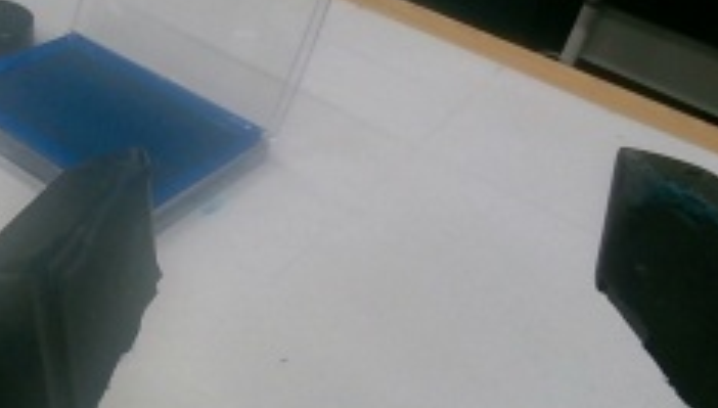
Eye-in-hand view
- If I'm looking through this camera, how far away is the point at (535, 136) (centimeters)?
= 40.6
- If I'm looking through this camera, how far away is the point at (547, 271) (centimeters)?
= 30.7
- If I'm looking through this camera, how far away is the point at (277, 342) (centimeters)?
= 24.1
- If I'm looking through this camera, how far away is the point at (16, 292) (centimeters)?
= 6.3
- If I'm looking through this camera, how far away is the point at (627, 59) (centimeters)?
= 166.4
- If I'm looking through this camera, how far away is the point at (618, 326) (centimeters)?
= 28.8
